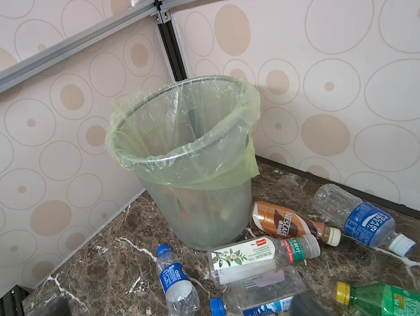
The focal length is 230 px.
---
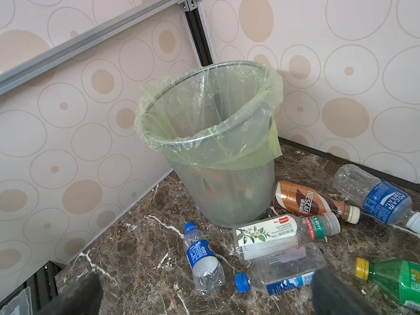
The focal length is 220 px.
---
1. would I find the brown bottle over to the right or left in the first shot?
right
